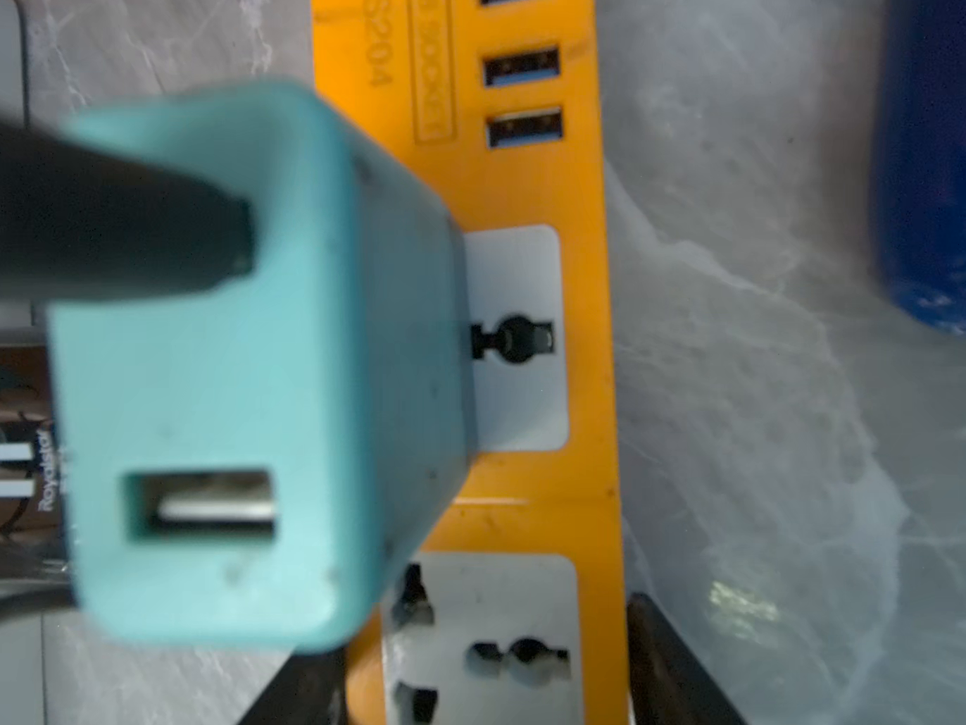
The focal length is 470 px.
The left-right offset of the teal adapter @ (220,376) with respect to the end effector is 2.0 cm left.
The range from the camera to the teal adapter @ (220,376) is 3.4 cm.
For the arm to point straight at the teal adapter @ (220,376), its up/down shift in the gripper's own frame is 7.1 cm up.
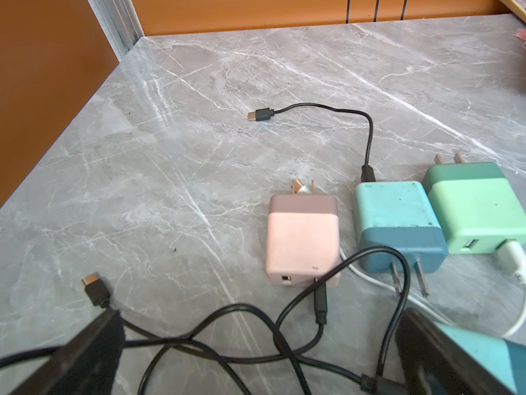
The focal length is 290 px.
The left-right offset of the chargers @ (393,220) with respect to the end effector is 7.3 cm right.
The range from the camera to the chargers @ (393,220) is 16.0 cm.
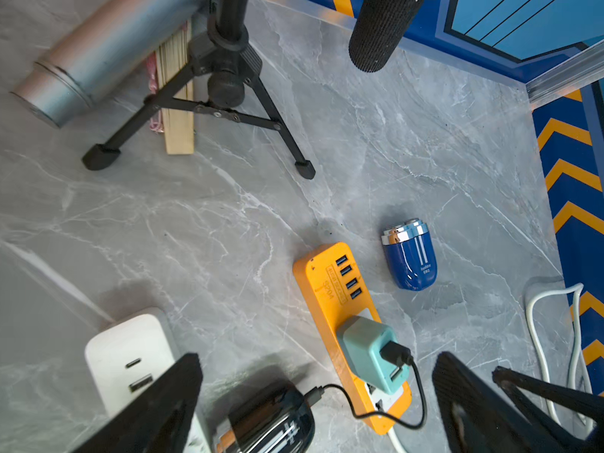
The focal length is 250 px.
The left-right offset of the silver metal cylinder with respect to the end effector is 14.2 cm left.
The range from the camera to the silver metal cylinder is 16.0 cm.
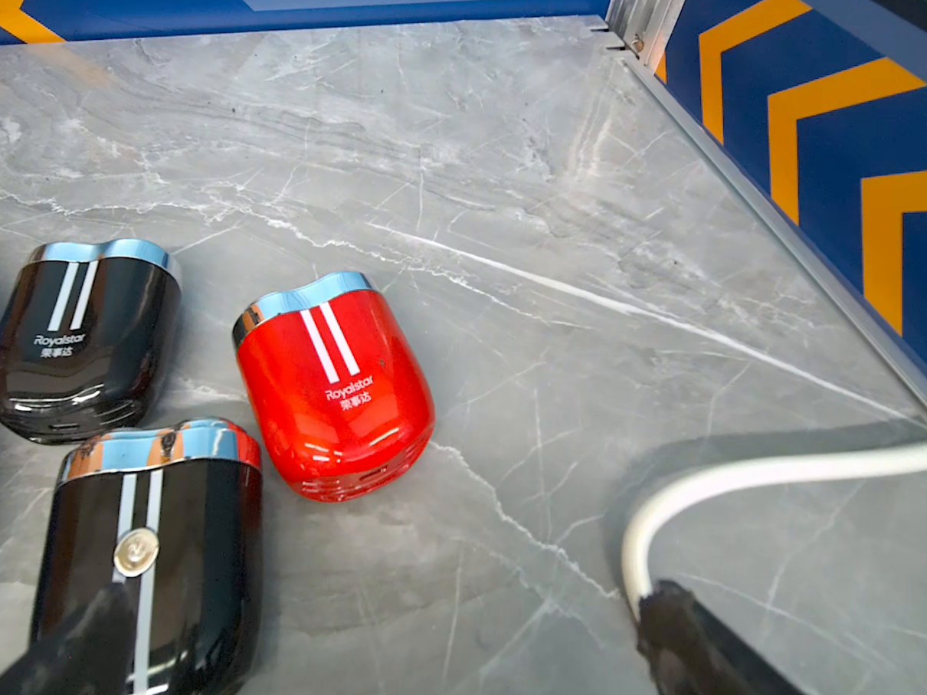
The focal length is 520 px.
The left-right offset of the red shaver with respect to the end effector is 1.8 cm left.
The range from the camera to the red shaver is 15.8 cm.
